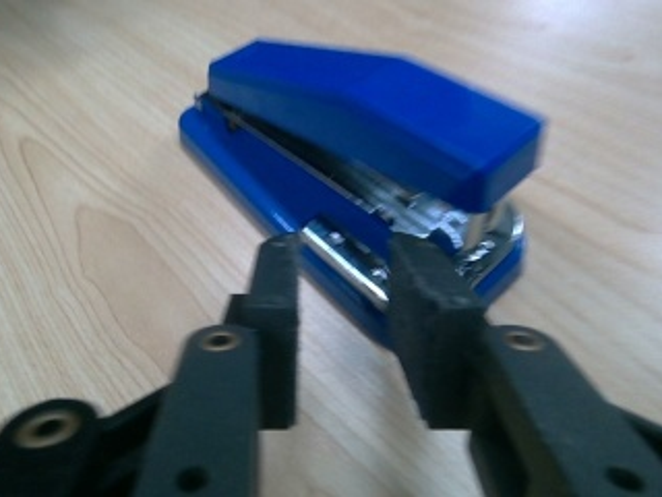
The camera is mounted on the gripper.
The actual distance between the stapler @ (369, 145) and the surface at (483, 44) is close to 16.0 centimetres.
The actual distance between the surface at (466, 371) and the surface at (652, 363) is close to 7.8 centimetres.
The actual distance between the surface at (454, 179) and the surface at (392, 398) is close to 5.9 centimetres.
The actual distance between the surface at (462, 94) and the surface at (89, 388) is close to 12.4 centimetres.
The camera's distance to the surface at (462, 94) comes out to 10.8 centimetres.
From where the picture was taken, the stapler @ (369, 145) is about 9.5 centimetres away.
